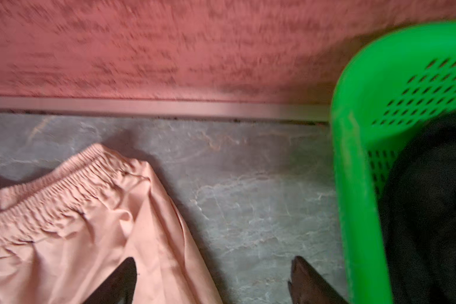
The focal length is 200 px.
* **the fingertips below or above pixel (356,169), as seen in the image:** below
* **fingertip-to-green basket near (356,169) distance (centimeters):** 9.7
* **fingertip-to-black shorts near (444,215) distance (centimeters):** 16.6
